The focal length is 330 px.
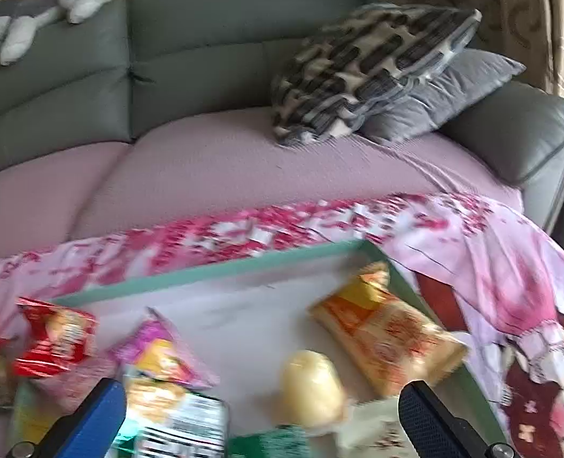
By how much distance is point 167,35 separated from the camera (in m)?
0.845

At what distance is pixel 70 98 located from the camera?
0.793 meters

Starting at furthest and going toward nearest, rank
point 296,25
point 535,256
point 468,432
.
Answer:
point 296,25 > point 535,256 > point 468,432

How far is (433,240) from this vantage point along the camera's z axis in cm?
32.9

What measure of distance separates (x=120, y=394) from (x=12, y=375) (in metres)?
0.199

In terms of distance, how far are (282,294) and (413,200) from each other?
23.5 cm

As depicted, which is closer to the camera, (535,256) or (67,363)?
(67,363)

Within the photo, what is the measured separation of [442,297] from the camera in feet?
0.856

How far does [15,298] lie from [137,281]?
17.8 centimetres

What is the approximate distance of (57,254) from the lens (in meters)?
0.338

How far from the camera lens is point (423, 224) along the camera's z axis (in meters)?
0.354

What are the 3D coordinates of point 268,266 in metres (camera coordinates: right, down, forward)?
(-0.011, 0.031, 0.273)

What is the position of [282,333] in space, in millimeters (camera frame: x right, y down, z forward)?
(0, 76, 233)

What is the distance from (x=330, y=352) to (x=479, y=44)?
920mm

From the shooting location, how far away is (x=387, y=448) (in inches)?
5.44

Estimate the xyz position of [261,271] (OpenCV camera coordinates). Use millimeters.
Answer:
(-17, 35, 273)

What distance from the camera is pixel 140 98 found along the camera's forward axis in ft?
2.768

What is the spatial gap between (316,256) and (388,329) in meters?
0.104

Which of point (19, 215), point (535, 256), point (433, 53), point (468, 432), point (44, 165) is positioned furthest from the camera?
point (44, 165)

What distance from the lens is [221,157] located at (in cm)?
51.6

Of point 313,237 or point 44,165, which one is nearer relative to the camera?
point 313,237

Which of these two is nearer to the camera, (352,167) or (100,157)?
(352,167)

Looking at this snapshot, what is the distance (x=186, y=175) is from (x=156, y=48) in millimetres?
658
